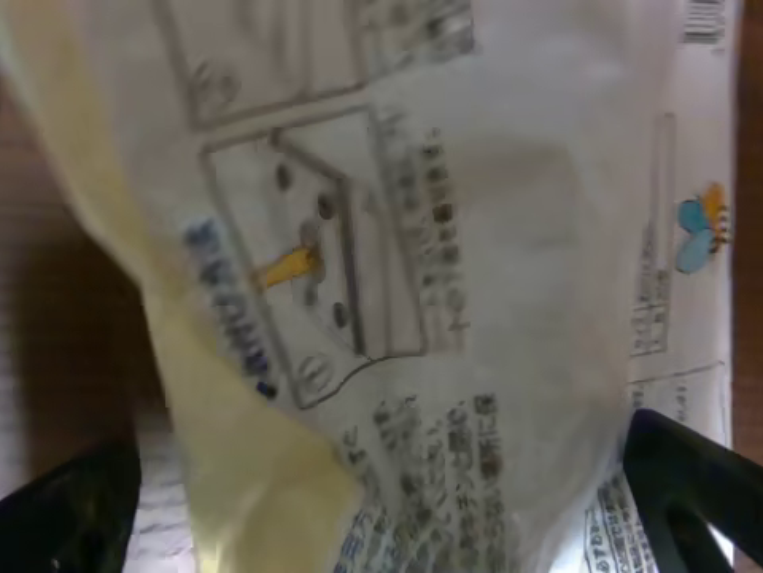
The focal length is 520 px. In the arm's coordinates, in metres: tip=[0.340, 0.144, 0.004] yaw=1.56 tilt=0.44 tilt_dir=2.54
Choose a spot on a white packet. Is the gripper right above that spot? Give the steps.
White packet: at (377, 174)
Where the gripper would land: (363, 474)
Offset right in the image ≈ -0.007 m (measured in the arm's xy plane; from this camera angle, the point appears right of the landing spot)
Offset up in the image ≈ 0.049 m
Image right, in the arm's axes = (cos(yaw), sin(yaw)) = (cos(1.56), sin(1.56)) = (0.011, 1.000)
Image up, in the arm's axes = (-sin(yaw), cos(yaw)) = (-1.000, 0.011)
Move = offset right × image right + offset up × image up = -0.007 × (0.011, 1.000) + 0.049 × (-1.000, 0.011) = (-0.049, -0.006) m
Target = tip + move = (0.340, 0.144) + (-0.049, -0.006) = (0.291, 0.138) m
Distance to move = √((-0.049)² + (-0.006)²) = 0.049 m
Lined up (within 0.02 m)? 0.049 ≥ 0.02, so no
